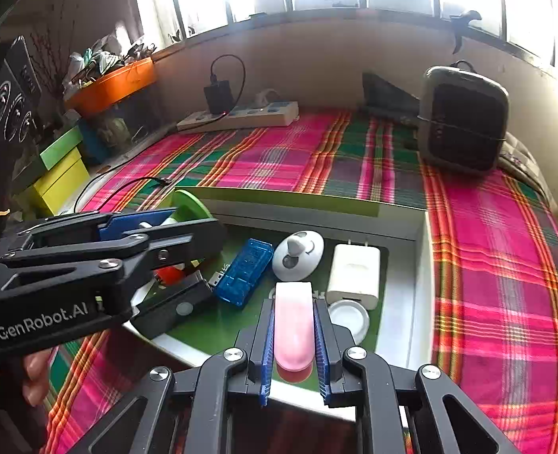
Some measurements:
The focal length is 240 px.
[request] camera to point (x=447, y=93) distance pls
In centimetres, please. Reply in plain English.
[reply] The depth of point (x=447, y=93) is 20 centimetres.
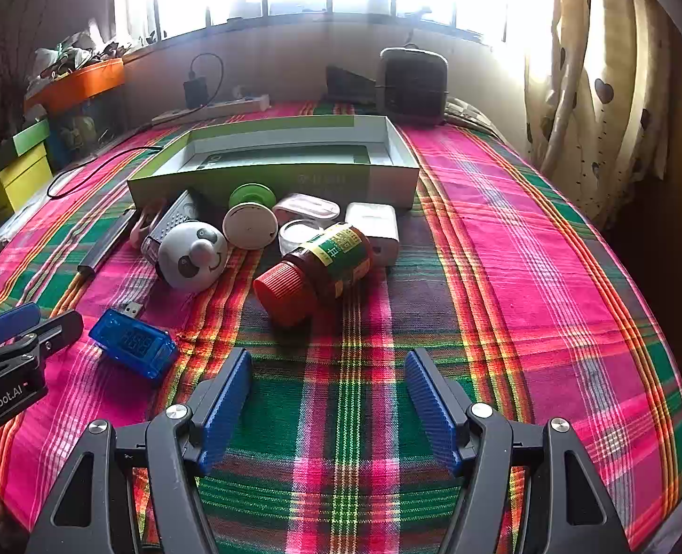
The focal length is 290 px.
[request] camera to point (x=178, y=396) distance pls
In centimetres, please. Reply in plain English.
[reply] The depth of point (x=178, y=396) is 11 centimetres.
